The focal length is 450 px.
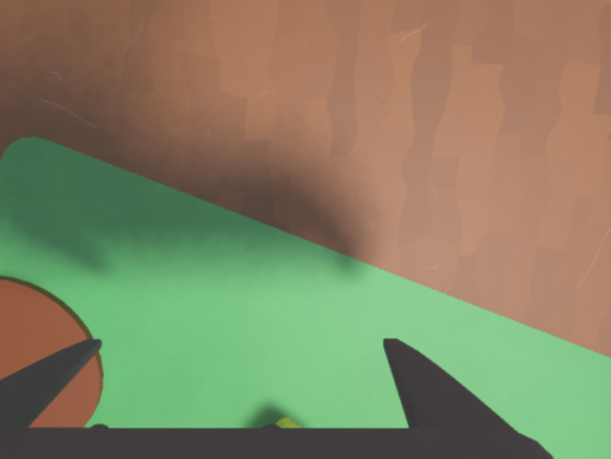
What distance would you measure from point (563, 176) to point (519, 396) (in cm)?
10.1

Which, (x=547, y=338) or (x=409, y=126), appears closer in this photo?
(x=409, y=126)

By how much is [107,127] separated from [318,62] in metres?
0.088

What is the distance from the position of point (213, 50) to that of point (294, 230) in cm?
7.7

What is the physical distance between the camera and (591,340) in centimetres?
20.0

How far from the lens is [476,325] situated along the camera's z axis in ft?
0.651

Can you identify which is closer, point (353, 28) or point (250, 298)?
point (353, 28)

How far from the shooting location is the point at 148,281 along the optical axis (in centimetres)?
19.5

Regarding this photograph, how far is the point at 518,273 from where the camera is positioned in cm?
19.3

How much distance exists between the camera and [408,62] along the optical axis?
0.173m

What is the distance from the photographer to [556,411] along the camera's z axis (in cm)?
20.8

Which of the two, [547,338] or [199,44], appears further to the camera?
[547,338]

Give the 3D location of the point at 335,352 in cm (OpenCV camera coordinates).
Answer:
(1.4, 5.5, 20.2)

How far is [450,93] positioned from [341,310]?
100mm

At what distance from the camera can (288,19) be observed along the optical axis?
0.558 ft

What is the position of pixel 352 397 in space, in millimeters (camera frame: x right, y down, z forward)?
(22, 78, 208)

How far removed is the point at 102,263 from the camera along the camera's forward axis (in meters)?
0.194

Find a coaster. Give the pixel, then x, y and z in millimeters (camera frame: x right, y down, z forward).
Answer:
[41, 335], at (-117, 47, 198)
